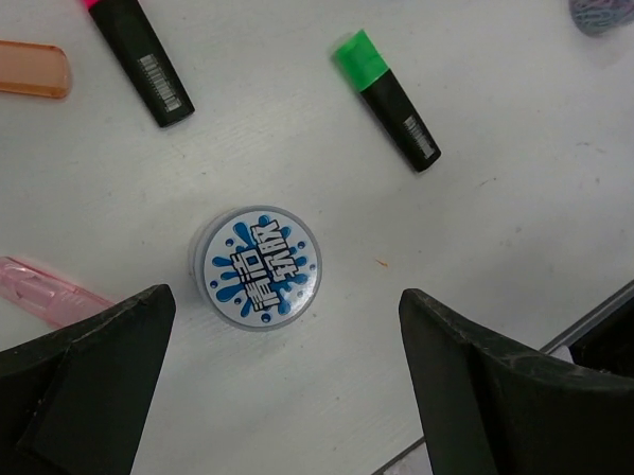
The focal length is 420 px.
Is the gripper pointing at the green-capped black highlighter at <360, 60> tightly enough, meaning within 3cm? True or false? False
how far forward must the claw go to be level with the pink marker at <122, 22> 16.2cm
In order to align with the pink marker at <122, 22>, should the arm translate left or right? Left
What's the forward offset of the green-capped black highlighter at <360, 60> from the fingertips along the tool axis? 19.2cm
